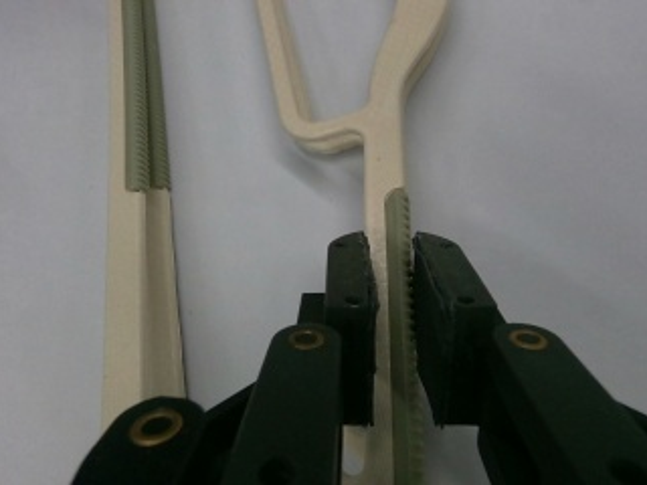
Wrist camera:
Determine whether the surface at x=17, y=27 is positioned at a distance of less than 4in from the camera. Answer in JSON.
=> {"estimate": false}
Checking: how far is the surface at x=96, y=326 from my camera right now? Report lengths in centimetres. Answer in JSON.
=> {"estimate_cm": 13.7}
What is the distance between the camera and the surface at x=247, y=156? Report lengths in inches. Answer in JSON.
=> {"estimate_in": 5.9}
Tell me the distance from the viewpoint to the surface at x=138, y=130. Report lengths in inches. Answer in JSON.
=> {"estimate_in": 6.0}
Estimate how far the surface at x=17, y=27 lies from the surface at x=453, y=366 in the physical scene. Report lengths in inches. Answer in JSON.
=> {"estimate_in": 8.8}
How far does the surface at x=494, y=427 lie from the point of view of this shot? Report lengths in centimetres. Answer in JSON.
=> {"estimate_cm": 6.8}
